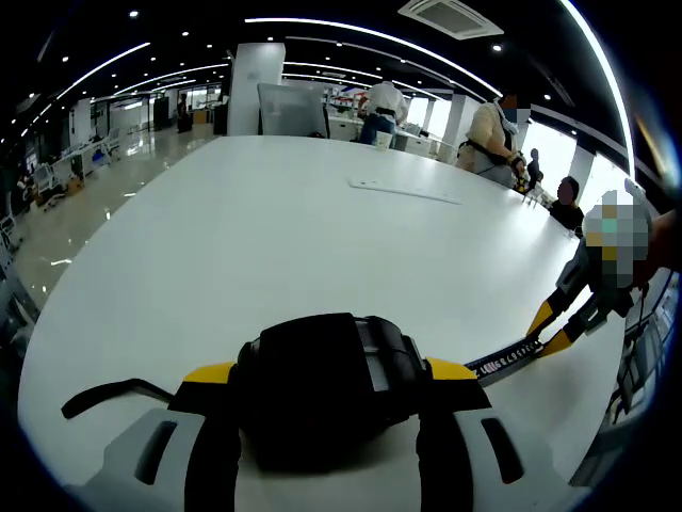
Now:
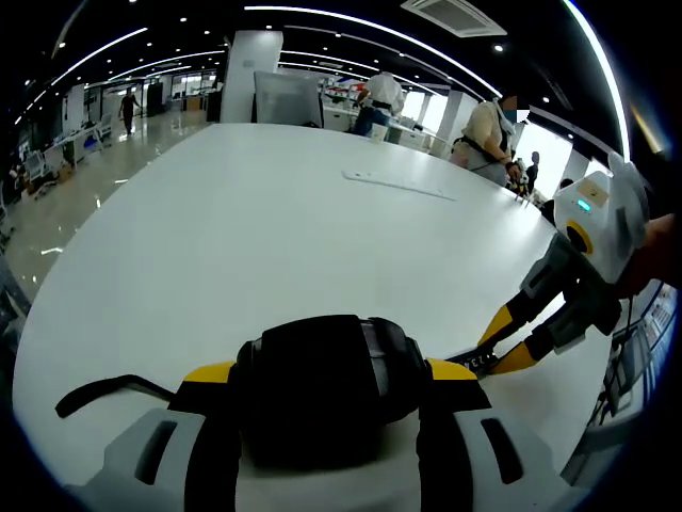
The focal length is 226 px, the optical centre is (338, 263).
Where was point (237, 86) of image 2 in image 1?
[242, 99]
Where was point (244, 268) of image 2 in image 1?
[251, 276]
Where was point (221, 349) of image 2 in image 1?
[227, 354]
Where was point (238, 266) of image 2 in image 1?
[245, 274]
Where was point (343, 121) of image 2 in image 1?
[349, 130]
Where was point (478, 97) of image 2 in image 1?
[481, 99]
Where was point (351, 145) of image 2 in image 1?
[357, 154]
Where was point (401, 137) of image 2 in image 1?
[407, 143]
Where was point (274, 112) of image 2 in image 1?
[280, 124]
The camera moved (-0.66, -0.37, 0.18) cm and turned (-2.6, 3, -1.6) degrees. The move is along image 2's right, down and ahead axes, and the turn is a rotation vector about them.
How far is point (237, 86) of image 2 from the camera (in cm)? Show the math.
Same point in image 1: (242, 99)
Lens distortion: too large to triangulate
Depth by eye ≈ 208.5 cm
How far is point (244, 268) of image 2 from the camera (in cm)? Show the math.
Same point in image 1: (251, 276)
Lens distortion: small
With the camera's turn undone = (251, 276) rotated by (2.6, -3, 1.6) degrees = (237, 263)
Parallax in x = 237 - 244 = -7 px, too small to triangulate
Depth by eye ≈ 20.2 cm
